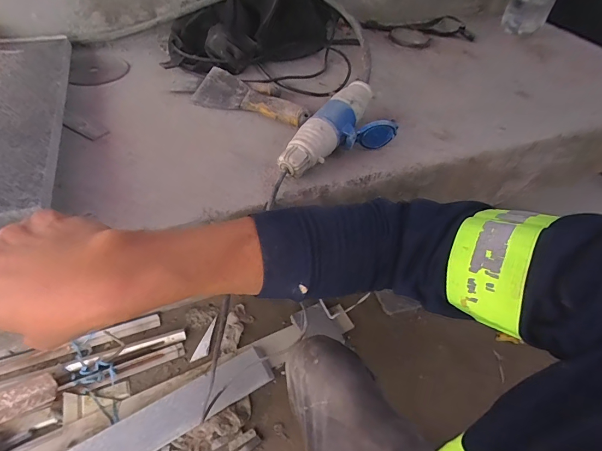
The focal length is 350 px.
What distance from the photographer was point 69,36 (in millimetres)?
608

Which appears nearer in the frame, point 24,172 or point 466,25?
point 24,172

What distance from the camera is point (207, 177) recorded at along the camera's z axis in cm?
41.6

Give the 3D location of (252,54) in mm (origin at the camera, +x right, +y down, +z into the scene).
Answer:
(-82, -290, 597)

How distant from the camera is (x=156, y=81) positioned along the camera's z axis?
56.4 centimetres

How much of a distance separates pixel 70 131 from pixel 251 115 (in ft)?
0.763

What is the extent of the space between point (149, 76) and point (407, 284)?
525 mm

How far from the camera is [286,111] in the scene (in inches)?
19.36

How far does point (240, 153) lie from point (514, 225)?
31.8 cm

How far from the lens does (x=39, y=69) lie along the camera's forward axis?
1.622ft

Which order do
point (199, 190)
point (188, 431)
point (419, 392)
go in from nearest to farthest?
point (199, 190)
point (188, 431)
point (419, 392)

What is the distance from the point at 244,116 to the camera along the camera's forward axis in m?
0.506

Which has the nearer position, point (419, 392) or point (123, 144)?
point (123, 144)

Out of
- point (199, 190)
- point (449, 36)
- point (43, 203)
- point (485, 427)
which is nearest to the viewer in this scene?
point (485, 427)

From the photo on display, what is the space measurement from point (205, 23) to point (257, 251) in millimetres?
530

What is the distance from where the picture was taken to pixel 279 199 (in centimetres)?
40.0

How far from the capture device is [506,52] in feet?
2.446

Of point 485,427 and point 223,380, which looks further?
point 223,380

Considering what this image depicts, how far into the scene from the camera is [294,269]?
0.262 metres

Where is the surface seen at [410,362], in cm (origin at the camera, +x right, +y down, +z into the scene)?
(31.6, 39.7, 101.7)

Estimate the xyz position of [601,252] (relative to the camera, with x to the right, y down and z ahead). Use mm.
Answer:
(172, 15, 202)

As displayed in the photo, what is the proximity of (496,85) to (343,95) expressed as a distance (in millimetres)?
369

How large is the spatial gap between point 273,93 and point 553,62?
0.677 meters
